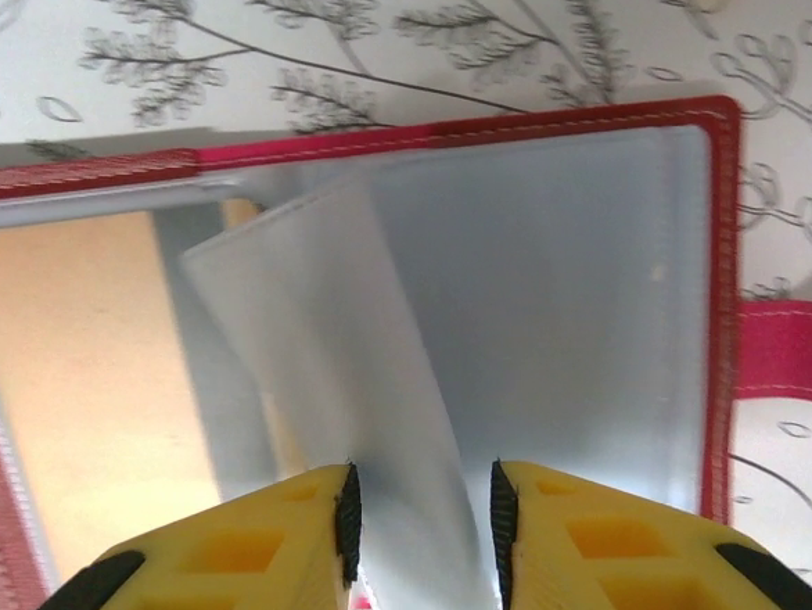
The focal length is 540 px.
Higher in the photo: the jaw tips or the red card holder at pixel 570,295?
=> the red card holder at pixel 570,295
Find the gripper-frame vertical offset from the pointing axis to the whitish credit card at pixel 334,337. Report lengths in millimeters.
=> 20 up
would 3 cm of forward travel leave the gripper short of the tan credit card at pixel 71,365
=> no
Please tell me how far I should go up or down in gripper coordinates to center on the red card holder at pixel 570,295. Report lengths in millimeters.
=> 24 up
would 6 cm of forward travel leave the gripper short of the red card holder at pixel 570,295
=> no
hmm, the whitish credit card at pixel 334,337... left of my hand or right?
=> left
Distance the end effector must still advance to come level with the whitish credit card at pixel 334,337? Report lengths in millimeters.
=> 16
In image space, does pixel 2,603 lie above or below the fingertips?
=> below
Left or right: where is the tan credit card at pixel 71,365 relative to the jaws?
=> left
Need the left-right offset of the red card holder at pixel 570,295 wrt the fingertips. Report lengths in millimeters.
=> 28 to the right
